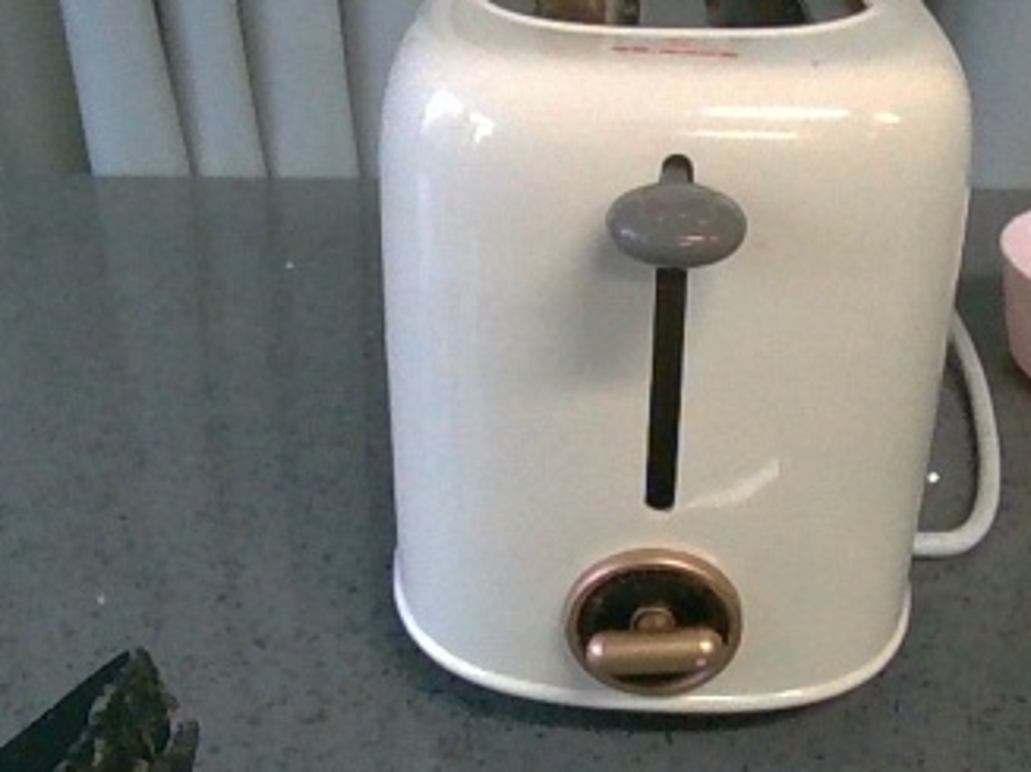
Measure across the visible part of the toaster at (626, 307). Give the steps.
True span ≈ 11.9 cm
Opposite edges: (387, 299), (951, 319)
Apparent span = √((951 − 387)² + (319 − 299)²) = 564 px
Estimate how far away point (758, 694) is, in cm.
29.1
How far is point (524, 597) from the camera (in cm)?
28.1
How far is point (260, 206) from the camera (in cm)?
62.7
